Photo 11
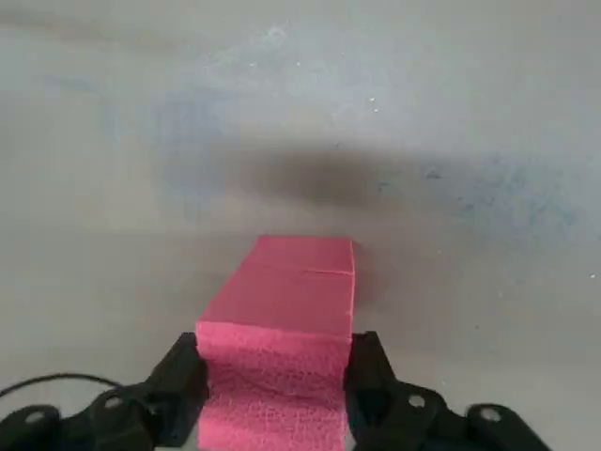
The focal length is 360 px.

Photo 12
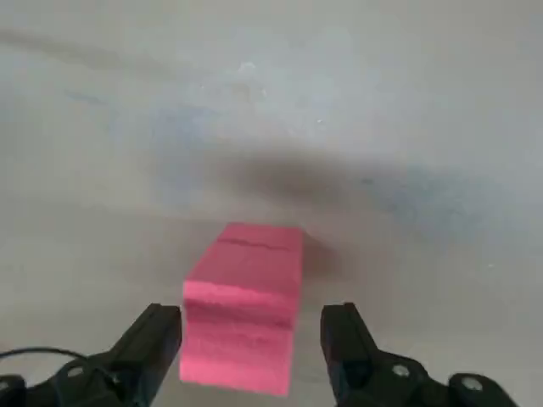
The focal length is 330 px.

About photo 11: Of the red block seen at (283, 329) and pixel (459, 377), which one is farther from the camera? Pixel (459, 377) is further.
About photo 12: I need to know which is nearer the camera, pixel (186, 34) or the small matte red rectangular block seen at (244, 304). The small matte red rectangular block seen at (244, 304) sits closer.
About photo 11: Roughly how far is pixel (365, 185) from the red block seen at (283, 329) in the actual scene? My estimate is 14.1 cm.
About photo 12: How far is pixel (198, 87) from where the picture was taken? I'd say 25.8 cm.
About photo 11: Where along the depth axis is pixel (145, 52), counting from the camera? About 22.2 cm.
